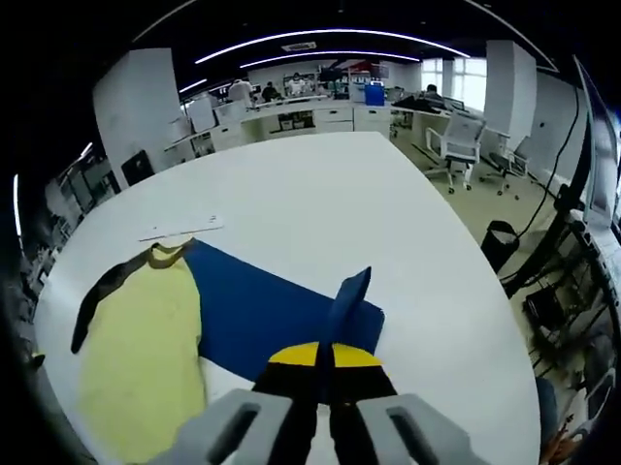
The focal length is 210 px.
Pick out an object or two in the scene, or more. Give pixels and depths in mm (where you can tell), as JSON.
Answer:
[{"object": "blue sleeve", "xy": [281, 316], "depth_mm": 224}, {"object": "windows", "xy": [456, 83]}]

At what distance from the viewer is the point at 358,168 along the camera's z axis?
1.628ft

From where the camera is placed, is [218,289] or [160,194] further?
[160,194]

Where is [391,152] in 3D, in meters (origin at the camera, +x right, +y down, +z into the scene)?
(0.228, -0.311, 0.580)

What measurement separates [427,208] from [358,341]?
28.9 cm

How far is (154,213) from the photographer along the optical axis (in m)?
0.47

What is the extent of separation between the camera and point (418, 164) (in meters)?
2.25

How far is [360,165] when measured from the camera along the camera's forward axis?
0.51 m

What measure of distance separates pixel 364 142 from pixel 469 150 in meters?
1.66

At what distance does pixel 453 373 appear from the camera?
0.15 meters

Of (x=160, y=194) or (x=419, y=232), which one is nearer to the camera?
(x=419, y=232)

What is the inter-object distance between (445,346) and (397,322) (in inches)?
2.59

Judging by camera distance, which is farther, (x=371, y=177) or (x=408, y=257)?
(x=371, y=177)

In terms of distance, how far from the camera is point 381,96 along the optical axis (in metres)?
1.68

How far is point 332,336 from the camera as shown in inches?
4.79

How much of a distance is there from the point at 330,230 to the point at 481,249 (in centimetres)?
129.5

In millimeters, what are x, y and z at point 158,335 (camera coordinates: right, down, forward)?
(-228, 122, 201)

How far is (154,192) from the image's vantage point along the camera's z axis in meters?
0.61
